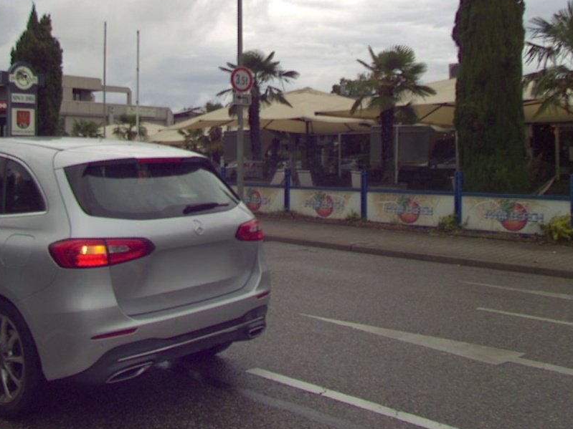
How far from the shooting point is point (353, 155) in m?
33.9

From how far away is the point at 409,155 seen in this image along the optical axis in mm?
17035

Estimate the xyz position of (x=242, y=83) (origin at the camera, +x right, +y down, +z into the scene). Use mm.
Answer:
(-1020, -2962, 16357)

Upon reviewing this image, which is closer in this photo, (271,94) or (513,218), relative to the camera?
(513,218)

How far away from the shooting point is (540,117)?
1306 centimetres

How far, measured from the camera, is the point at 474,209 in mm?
13559

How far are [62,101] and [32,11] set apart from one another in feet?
12.9

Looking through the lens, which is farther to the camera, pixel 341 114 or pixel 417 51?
pixel 341 114

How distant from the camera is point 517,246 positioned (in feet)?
40.7

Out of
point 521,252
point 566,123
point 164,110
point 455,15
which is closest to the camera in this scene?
point 521,252

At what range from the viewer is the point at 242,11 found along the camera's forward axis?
1625 cm

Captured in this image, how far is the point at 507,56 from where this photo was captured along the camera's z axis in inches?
566

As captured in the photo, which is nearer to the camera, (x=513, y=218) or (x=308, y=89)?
(x=513, y=218)

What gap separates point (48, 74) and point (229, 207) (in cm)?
2573

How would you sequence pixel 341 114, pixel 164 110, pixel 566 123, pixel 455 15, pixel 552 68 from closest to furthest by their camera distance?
pixel 552 68, pixel 455 15, pixel 341 114, pixel 566 123, pixel 164 110

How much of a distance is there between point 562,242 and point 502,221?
116 centimetres

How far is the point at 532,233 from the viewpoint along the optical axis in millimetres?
12972

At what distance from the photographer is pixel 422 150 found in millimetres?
16815

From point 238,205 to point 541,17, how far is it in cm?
1104

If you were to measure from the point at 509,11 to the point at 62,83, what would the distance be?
1967 cm

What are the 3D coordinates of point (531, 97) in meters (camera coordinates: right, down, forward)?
(5.13, -2.45, 15.67)

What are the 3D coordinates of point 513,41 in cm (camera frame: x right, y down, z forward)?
(450, -339, 1466)

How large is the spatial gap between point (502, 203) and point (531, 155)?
2.18 meters
